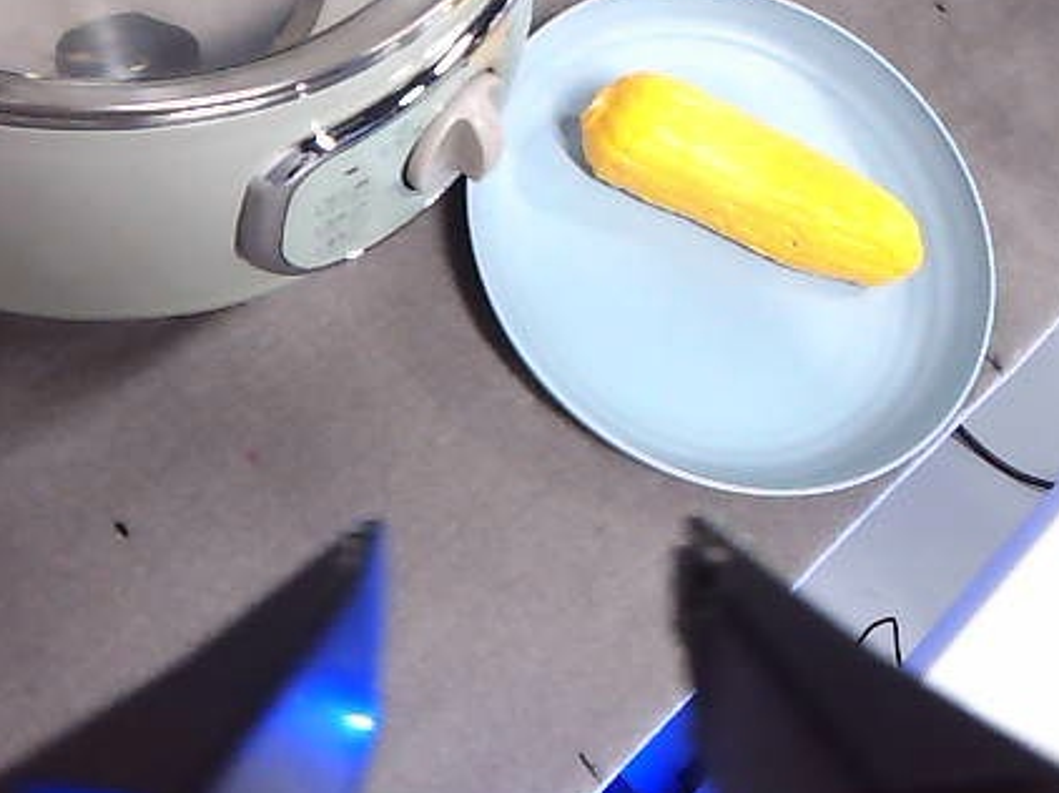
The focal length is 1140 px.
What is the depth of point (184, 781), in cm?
7.8
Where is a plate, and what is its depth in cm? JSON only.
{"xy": [744, 375], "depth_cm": 40.0}
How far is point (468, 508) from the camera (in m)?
0.369
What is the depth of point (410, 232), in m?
0.396
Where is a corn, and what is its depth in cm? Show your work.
Position in the image: (666, 139)
Edges: (590, 103), (917, 266)
Size in pixels = √((917 - 590)² + (266 - 103)²) = 365 px
True size ≈ 13.0 cm
Depth = focal length · true size / size in pixels = 1140 · 13.0 / 365 = 40.6 cm
